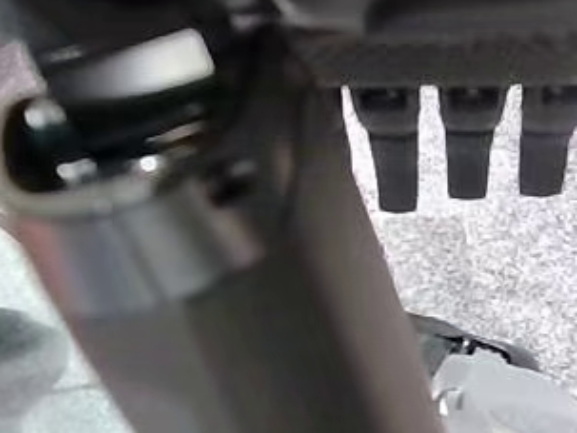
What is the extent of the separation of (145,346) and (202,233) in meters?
0.014

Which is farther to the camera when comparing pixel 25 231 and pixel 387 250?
pixel 387 250

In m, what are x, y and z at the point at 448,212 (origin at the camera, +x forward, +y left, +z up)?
(0.584, -0.164, 0.005)

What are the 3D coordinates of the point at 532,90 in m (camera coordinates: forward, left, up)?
(0.102, -0.045, 0.024)

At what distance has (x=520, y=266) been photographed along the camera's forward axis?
21.85 inches

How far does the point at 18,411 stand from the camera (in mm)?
309

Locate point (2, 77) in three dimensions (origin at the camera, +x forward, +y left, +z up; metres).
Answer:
(0.738, 0.310, 0.153)

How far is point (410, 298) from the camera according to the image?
0.575 metres

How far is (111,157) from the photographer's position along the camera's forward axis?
0.060m

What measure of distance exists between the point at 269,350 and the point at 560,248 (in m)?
0.559

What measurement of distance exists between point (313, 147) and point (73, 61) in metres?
0.024

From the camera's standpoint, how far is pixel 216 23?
0.060 m

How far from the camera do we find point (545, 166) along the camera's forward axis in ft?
0.414

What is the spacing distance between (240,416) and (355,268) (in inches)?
0.84

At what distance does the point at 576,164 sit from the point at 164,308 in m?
0.592

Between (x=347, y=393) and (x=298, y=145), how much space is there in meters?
0.031

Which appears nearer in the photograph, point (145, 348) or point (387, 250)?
point (145, 348)

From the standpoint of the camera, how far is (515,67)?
76mm

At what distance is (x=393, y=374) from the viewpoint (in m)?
0.077

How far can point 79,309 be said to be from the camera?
0.205ft
